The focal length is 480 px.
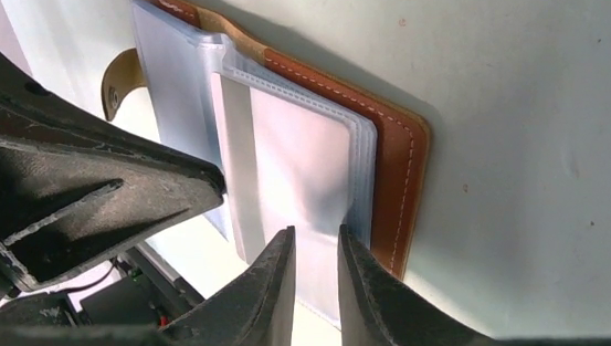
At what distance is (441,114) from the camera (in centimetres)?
10.8

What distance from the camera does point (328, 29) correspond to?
128 mm

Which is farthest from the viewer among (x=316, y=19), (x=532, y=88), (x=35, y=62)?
(x=35, y=62)

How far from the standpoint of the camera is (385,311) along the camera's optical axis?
0.275ft

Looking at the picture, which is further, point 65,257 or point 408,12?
point 65,257

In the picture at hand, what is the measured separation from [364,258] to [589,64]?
0.063 m

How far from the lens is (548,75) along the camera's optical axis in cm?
8.5

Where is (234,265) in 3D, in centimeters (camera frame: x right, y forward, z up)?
(-4.0, 27.1, -5.3)

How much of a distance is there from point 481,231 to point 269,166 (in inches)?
3.00

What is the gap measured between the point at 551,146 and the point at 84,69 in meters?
0.350

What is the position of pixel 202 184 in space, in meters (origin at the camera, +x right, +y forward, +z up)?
(-0.037, 0.173, -0.004)

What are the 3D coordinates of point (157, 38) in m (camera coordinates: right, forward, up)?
(-0.059, 0.194, 0.054)

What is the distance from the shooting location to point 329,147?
13.6 cm

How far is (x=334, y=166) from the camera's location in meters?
0.138

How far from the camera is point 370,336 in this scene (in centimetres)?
7.2

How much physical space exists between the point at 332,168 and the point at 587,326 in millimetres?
75

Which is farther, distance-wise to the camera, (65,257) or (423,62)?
(65,257)

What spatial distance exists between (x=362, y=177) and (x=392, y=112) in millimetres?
23

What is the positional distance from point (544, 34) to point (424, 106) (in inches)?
1.29

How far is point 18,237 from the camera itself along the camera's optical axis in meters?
0.175

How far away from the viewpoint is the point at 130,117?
0.312 meters

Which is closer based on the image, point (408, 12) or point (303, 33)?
point (408, 12)

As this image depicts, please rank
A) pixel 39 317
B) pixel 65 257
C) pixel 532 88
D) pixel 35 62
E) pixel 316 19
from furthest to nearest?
pixel 35 62
pixel 39 317
pixel 65 257
pixel 316 19
pixel 532 88
